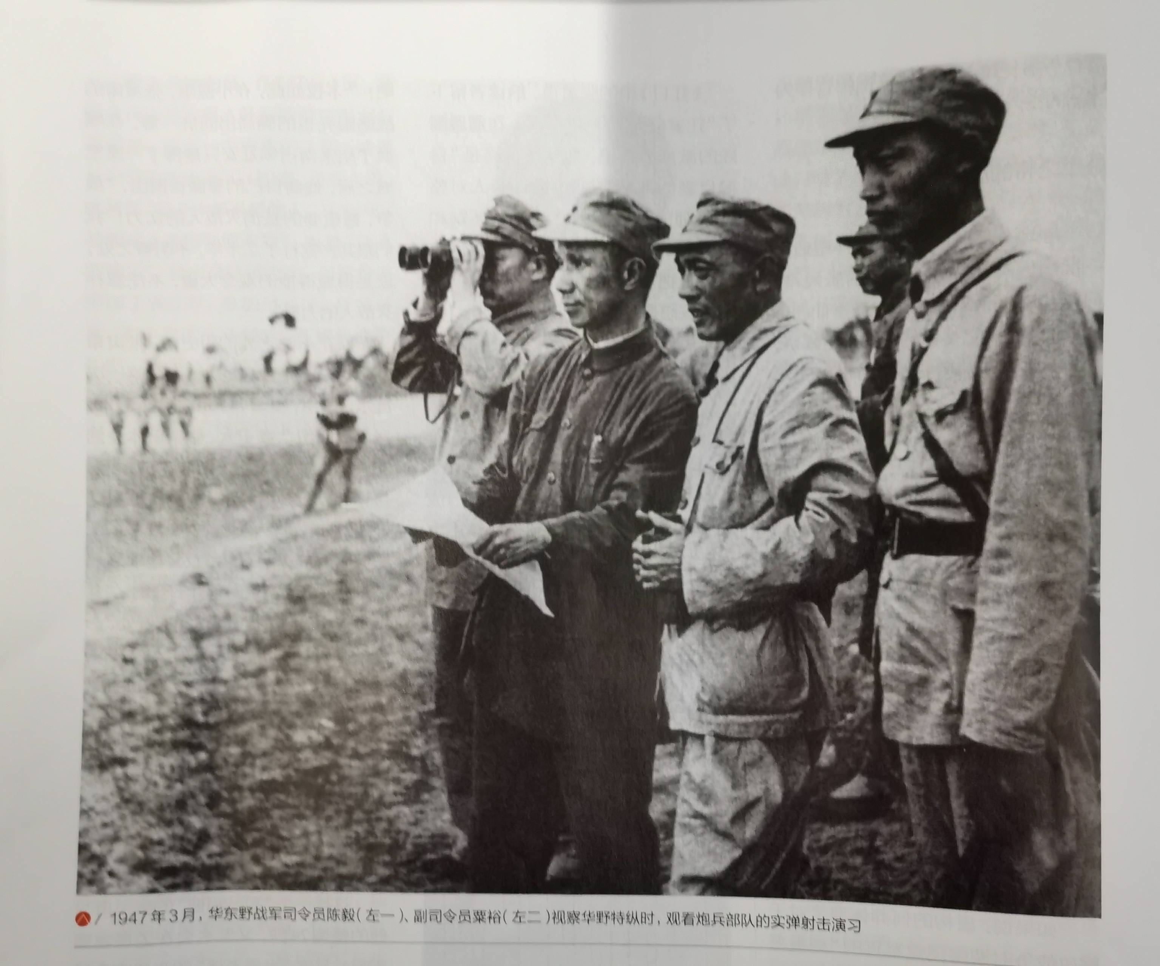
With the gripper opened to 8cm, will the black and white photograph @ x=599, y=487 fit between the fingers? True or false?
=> false
